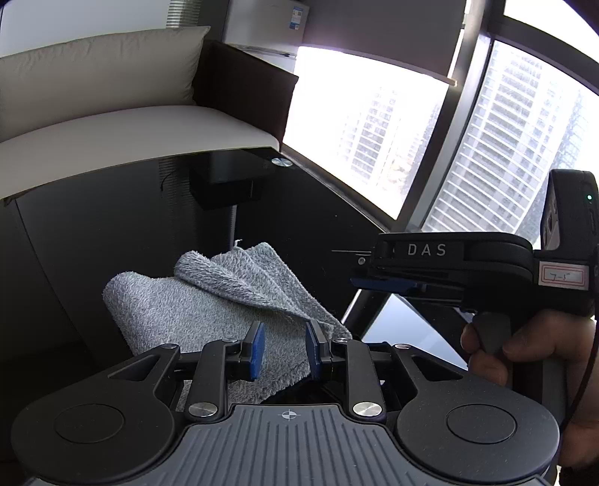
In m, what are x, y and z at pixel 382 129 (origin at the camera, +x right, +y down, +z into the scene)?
(0.404, -0.568, 1.062)

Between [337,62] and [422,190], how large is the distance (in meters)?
0.745

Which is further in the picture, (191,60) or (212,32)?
(212,32)

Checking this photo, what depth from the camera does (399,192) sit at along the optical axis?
1.108m

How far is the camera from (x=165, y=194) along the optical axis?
34.3 cm

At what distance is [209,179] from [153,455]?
39.8cm

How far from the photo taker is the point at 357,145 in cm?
119.9

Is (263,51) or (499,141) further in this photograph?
(263,51)

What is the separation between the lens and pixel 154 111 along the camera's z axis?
79.4 centimetres

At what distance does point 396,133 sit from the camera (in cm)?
101.8

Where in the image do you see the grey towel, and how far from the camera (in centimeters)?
[210,299], 20.8 centimeters

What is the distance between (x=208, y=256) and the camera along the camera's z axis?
27.2 centimetres

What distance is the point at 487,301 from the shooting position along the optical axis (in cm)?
13.4

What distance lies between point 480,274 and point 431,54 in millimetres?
1073

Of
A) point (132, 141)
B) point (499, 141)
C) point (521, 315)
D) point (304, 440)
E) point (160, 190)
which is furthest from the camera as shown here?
point (499, 141)

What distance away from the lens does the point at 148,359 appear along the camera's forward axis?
0.085 metres

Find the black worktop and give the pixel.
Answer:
[112,232]

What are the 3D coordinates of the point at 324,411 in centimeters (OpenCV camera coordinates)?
(0.9, 3.7, 6.1)

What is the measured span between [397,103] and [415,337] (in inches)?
42.07
